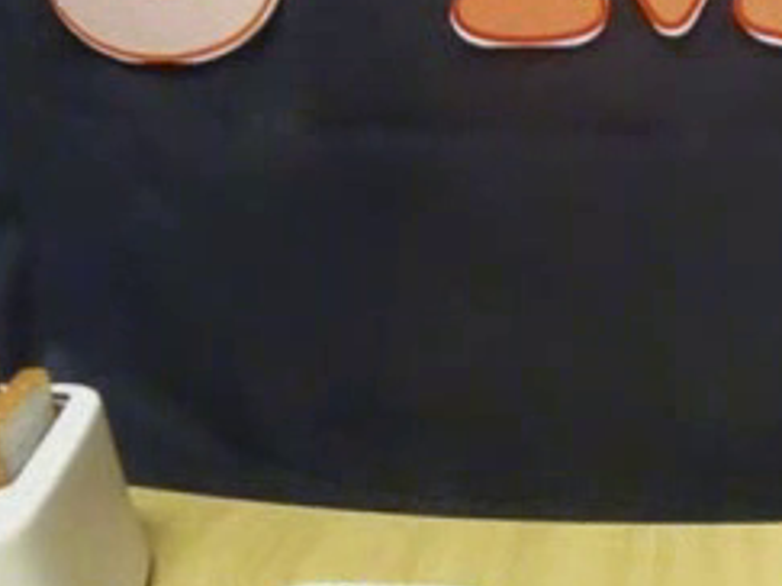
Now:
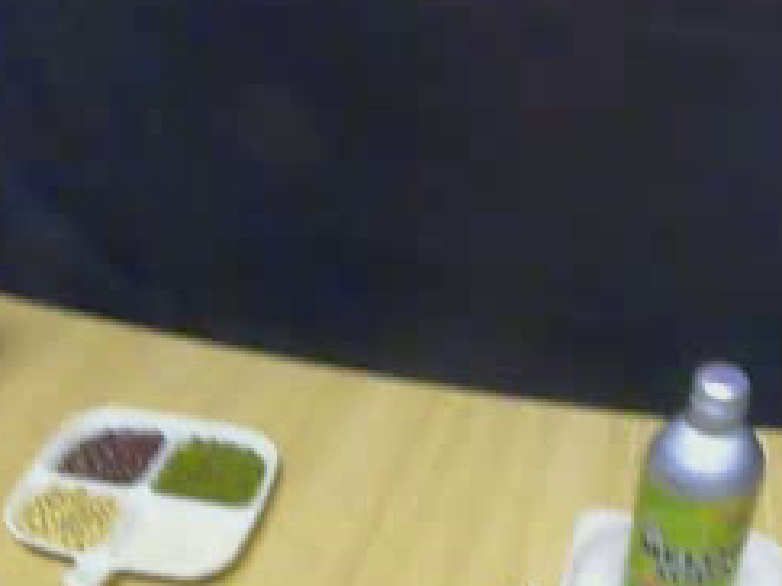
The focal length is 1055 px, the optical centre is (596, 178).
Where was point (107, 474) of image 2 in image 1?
out of view
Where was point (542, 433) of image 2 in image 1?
[747, 551]
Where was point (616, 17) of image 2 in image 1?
[758, 137]
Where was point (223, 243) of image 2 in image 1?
[371, 408]
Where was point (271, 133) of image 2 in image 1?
[417, 290]
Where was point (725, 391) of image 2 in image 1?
out of view
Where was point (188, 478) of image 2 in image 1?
out of view
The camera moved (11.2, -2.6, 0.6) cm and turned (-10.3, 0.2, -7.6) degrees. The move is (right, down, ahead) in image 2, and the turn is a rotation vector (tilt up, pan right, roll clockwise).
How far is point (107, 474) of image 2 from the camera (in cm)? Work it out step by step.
In image 1: out of view, so can't triangulate
Estimated depth ≈ 58.9 cm
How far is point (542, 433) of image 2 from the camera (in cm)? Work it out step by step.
In image 1: (747, 551)
Lens distortion: too large to triangulate
Estimated depth ≈ 72.1 cm
